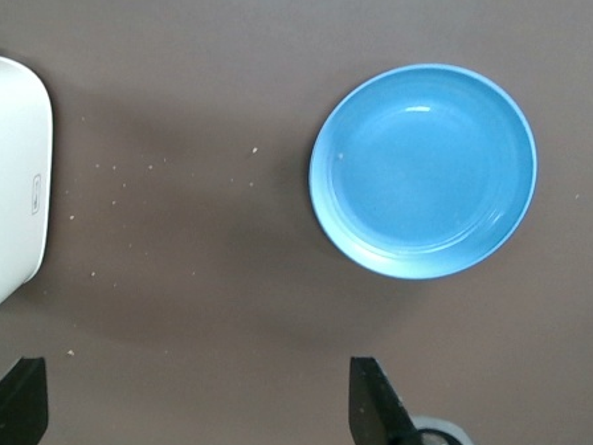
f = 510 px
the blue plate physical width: 19.6 cm
